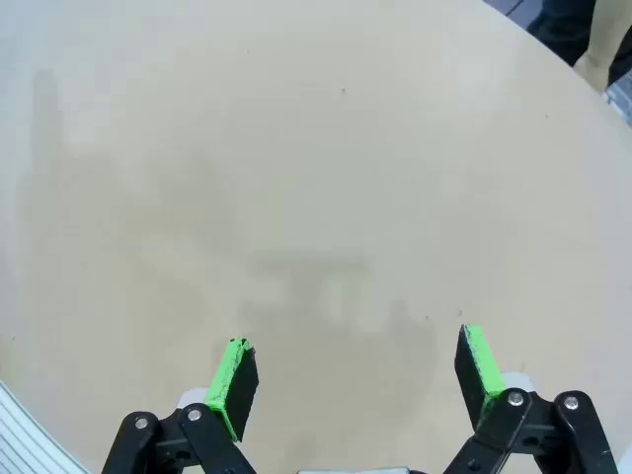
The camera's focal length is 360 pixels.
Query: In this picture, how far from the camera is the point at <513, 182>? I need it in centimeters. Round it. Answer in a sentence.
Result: Measured from the camera, the point at <513, 182> is 28 centimetres away.
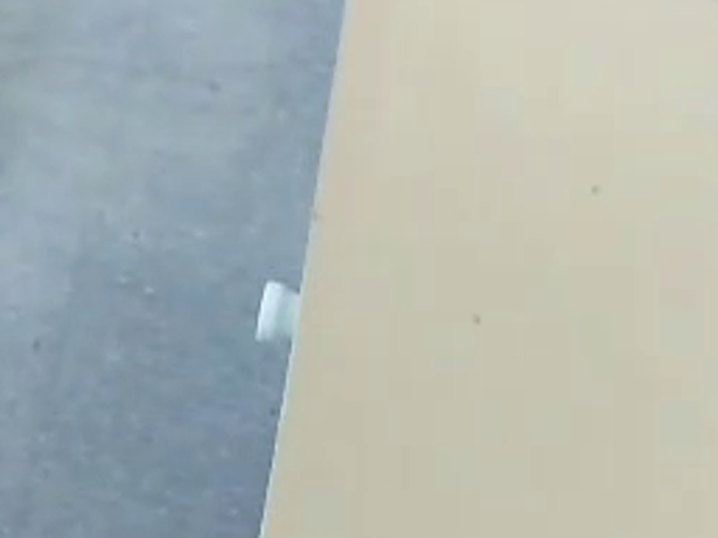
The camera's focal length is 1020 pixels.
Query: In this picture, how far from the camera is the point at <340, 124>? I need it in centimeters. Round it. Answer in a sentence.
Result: Measured from the camera, the point at <340, 124> is 48 centimetres away.
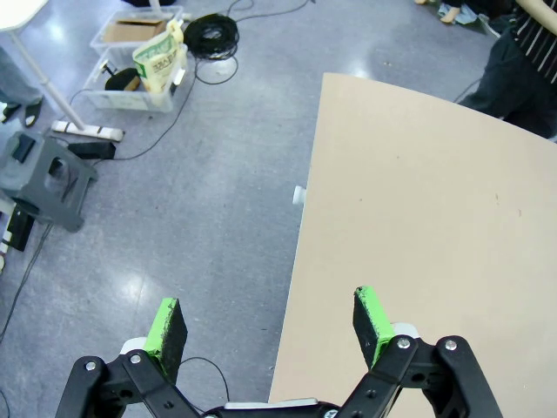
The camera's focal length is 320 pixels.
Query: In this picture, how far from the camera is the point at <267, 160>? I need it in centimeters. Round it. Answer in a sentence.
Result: Measured from the camera, the point at <267, 160> is 146 centimetres away.
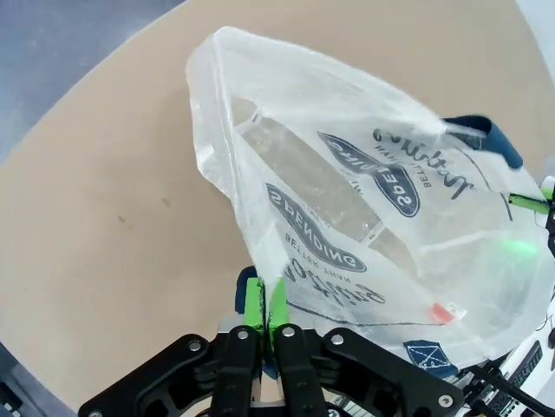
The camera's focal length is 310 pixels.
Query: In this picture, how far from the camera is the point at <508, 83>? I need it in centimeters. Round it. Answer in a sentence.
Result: Measured from the camera, the point at <508, 83> is 46 centimetres away.
